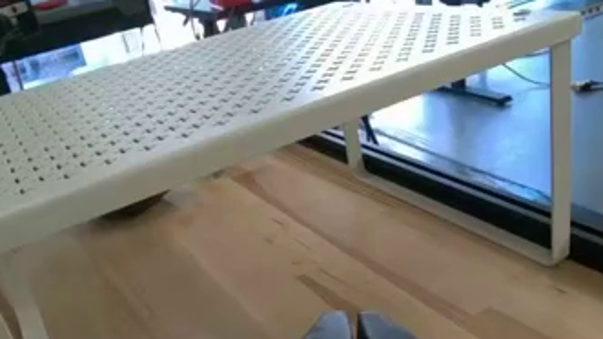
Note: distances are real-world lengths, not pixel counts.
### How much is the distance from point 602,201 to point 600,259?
roughly 2141 millimeters

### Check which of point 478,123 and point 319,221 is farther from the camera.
point 478,123

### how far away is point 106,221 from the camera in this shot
roughly 550 millimeters

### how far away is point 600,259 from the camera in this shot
roughly 356 millimeters

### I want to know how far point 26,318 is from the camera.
roughly 380 millimeters

